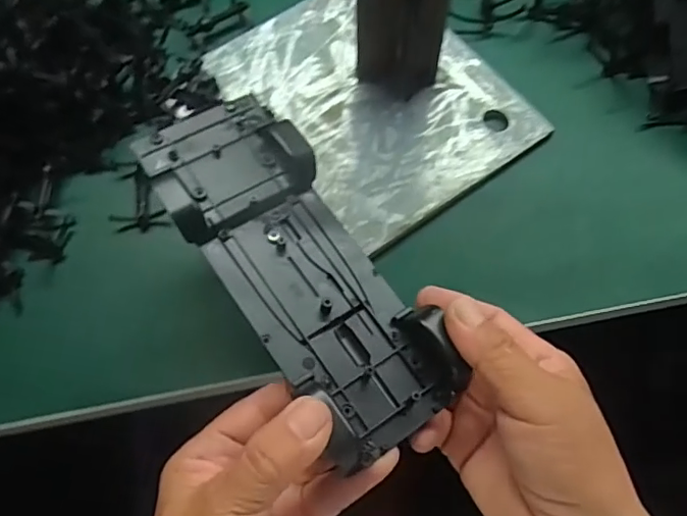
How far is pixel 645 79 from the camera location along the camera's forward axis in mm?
405

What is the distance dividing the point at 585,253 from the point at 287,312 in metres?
0.20

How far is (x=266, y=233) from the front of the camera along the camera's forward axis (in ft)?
0.95

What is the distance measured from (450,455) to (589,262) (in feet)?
0.50

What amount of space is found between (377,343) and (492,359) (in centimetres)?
5.5

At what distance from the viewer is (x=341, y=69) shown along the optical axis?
1.333 feet

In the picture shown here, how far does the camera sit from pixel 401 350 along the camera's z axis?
27.1 centimetres

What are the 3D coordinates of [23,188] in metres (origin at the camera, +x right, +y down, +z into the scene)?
(-0.203, -0.044, 0.366)

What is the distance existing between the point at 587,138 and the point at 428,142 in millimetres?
107

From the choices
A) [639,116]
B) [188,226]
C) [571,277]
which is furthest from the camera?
[639,116]

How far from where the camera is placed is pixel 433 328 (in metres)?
0.26

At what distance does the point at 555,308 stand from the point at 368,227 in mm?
126

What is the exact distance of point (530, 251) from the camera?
1.194 ft

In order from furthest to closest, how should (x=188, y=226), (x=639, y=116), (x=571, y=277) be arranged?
(x=639, y=116) > (x=571, y=277) > (x=188, y=226)

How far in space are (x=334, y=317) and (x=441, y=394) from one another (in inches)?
2.40

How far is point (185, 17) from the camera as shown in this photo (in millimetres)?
440

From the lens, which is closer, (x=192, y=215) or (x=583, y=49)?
(x=192, y=215)

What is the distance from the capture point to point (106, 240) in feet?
1.19

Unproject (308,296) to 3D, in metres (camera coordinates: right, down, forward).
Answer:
(-0.017, 0.018, 0.277)

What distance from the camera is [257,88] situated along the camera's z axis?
1.316 feet

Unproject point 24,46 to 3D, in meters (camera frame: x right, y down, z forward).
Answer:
(-0.200, -0.133, 0.361)

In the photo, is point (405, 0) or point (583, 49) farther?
point (583, 49)

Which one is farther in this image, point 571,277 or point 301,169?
point 571,277
